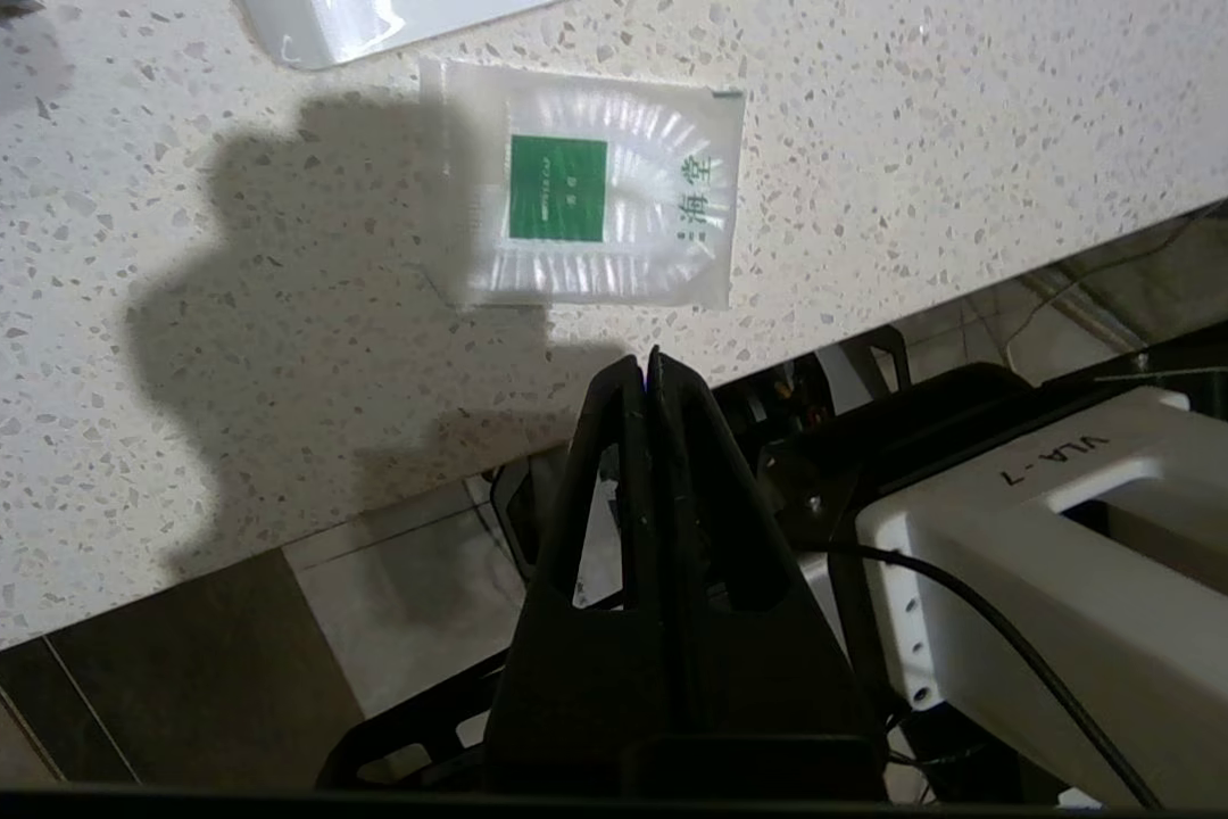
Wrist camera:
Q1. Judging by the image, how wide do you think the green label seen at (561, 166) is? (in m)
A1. 0.028

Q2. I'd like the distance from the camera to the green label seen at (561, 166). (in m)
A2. 0.221

